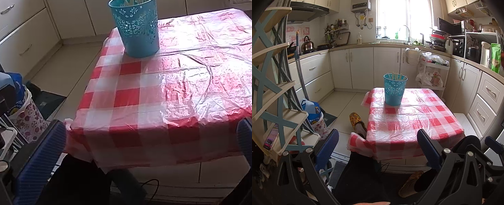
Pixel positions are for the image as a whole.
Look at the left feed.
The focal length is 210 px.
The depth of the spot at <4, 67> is 129 cm.
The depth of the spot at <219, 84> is 43 cm.
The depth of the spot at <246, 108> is 35 cm.
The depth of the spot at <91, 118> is 45 cm.
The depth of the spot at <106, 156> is 45 cm.
